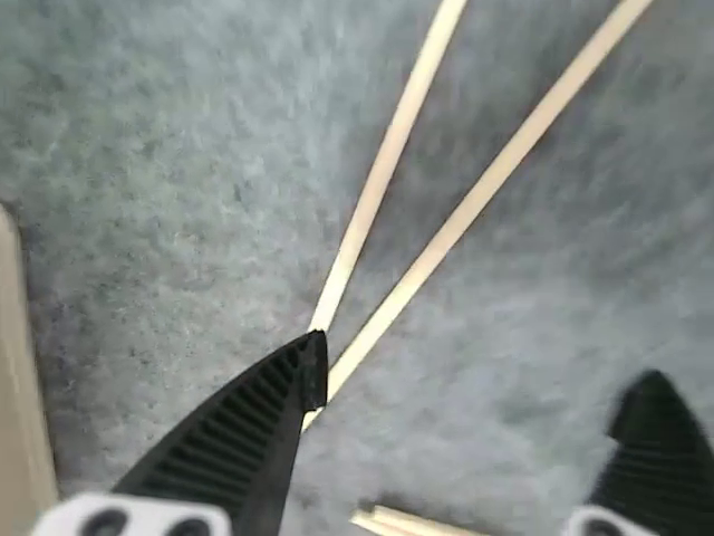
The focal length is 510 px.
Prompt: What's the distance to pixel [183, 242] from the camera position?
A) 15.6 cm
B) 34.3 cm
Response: A)

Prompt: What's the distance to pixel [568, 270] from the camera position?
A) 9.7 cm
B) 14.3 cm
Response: B)

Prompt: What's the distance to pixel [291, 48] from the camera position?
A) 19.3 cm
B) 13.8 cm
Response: B)

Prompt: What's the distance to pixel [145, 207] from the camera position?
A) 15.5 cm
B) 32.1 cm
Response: A)

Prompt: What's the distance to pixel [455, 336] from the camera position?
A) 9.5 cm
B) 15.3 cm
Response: B)

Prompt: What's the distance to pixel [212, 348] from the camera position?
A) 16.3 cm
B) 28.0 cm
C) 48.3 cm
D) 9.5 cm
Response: A)

